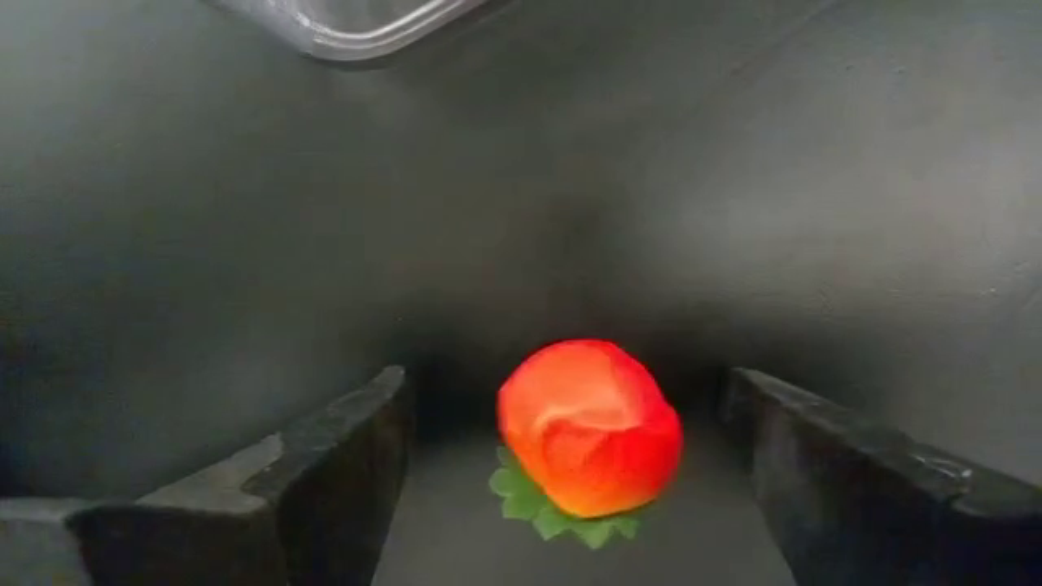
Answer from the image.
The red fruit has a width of 27 millimeters.
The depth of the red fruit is 83 millimeters.
